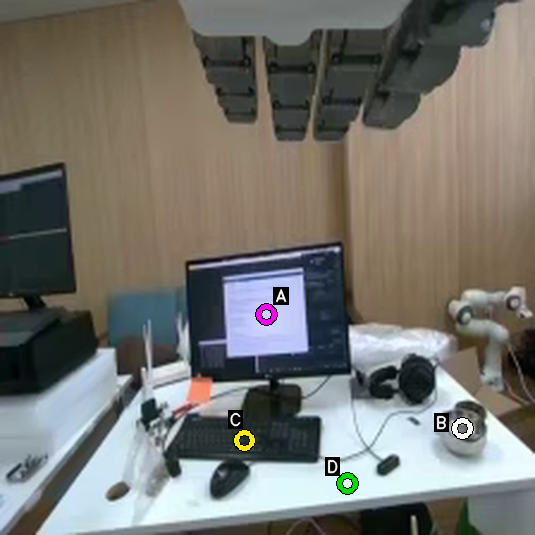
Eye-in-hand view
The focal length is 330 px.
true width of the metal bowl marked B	10.3 centimetres
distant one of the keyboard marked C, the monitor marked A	The monitor
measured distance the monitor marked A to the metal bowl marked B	60.8 centimetres
